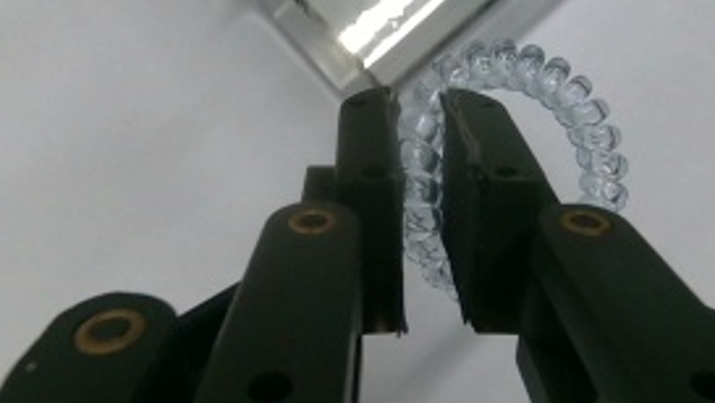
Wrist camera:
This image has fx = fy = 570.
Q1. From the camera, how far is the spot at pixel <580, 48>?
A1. 186 mm

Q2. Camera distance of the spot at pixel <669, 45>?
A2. 188 mm

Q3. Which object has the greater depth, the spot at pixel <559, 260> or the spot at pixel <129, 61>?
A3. the spot at pixel <129, 61>

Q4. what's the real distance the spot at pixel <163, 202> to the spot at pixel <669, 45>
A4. 175 mm

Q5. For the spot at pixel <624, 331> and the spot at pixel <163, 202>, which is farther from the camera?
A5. the spot at pixel <163, 202>

